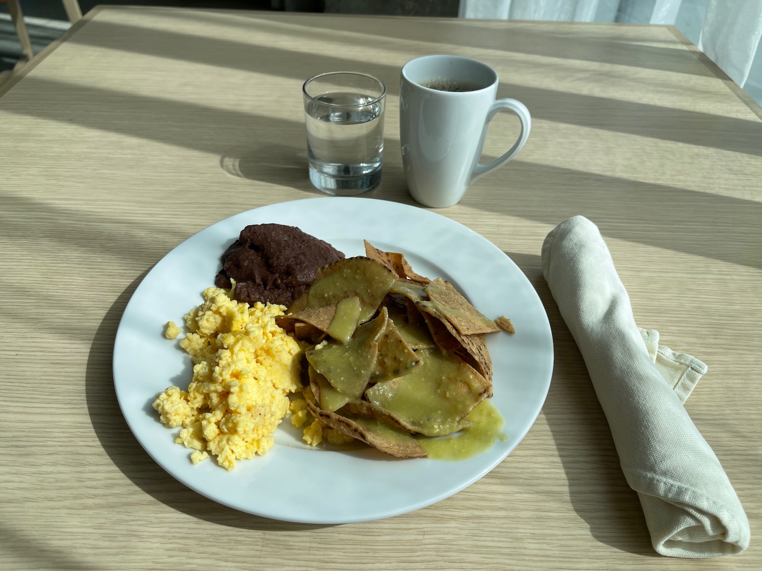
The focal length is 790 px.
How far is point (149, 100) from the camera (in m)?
0.771
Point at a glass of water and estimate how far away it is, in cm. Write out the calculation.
Position in the image: (344, 131)
Endpoints: (343, 71), (346, 195)
Apparent span = sqrt((346 - 343)**2 + (195 - 71)**2) = 124 px
True span ~ 10.0 cm
Distance = focal length * true span / apparent span = 790 * 10.0 / 124 = 63.7 cm
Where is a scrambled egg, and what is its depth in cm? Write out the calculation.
Position in the image: (232, 380)
Endpoints: (217, 462), (248, 304)
Apparent span = sqrt((248 - 217)**2 + (462 - 304)**2) = 161 px
True span ~ 9.3 cm
Distance = focal length * true span / apparent span = 790 * 9.3 / 161 = 45.6 cm
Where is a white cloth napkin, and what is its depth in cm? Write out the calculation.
Position in the image: (643, 401)
Endpoints: (561, 223), (716, 554)
Apparent span = sqrt((716 - 561)**2 + (554 - 223)**2) = 365 px
True span ~ 21.0 cm
Distance = focal length * true span / apparent span = 790 * 21.0 / 365 = 45.5 cm
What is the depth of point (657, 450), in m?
0.427
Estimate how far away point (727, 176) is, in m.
0.698
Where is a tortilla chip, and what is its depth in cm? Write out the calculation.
Position in the image: (371, 433)
Endpoints: (307, 406), (427, 455)
Apparent span = sqrt((427 - 307)**2 + (455 - 406)**2) = 130 px
True span ~ 7.2 cm
Distance = focal length * true span / apparent span = 790 * 7.2 / 130 = 43.8 cm
